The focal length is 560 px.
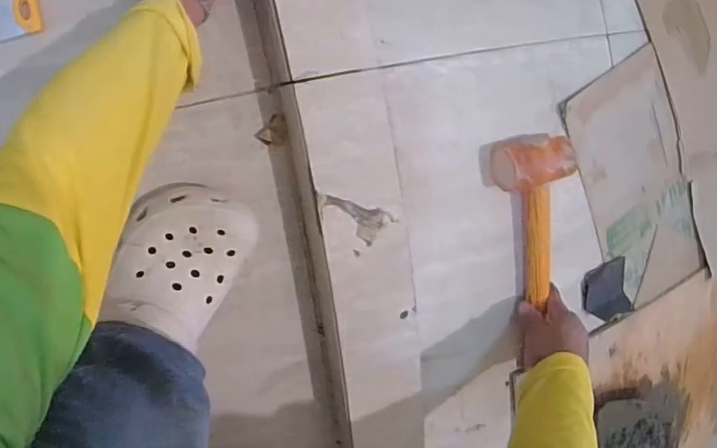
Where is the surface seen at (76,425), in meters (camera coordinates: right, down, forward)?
(-0.117, 0.091, 0.209)

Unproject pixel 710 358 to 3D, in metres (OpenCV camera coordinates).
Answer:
(0.642, 0.234, 0.822)

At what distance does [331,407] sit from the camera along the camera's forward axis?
2.094 feet

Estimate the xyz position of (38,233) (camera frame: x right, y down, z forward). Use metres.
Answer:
(-0.139, 0.005, 0.215)

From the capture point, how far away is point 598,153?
2.174 ft

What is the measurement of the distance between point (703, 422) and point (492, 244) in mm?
658

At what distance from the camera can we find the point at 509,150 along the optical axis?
0.59 m

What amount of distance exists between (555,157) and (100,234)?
1.600 feet

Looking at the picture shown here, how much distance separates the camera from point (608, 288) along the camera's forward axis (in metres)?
0.71

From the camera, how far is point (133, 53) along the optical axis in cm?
31.6

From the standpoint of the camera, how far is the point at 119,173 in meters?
0.28

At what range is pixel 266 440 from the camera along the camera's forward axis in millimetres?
618

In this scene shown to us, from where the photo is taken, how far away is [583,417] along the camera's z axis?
1.558 feet

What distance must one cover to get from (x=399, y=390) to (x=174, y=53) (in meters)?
0.41

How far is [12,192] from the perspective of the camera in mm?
220
